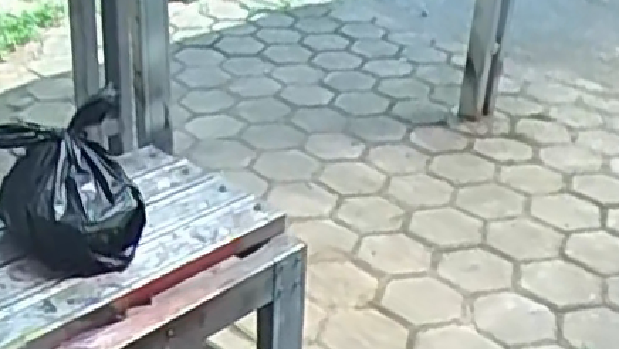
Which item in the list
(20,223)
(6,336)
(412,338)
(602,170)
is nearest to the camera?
(6,336)

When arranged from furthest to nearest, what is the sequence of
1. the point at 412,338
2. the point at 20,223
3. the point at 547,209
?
the point at 547,209
the point at 412,338
the point at 20,223

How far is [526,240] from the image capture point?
7.346ft

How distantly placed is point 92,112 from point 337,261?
1012mm

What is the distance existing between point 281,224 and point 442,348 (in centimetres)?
72.6

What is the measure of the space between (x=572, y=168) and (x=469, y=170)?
1.187 ft

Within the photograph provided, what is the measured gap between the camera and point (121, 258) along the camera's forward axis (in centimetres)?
117.7

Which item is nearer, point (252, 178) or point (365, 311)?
point (365, 311)

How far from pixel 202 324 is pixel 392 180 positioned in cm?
140.2

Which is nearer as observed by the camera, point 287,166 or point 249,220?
point 249,220

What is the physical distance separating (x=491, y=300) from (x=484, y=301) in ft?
0.064

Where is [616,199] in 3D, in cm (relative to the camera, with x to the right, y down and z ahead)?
(89.9, 7.3, 255.2)

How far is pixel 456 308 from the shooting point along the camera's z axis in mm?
1997

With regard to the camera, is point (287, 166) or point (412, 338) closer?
point (412, 338)

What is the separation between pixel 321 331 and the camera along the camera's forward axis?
6.260ft

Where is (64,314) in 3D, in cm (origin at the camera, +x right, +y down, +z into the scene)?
(-31.5, 18.0, 108.6)

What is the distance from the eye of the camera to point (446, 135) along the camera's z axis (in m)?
2.917

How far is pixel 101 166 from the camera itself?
1217 millimetres

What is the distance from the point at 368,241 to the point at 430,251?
0.552ft

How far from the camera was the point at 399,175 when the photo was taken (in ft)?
8.397

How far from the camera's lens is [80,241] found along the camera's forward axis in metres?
1.162

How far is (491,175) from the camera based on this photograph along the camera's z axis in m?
2.565

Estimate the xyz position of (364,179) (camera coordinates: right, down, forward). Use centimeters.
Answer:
(16.3, 1.5, 256.5)
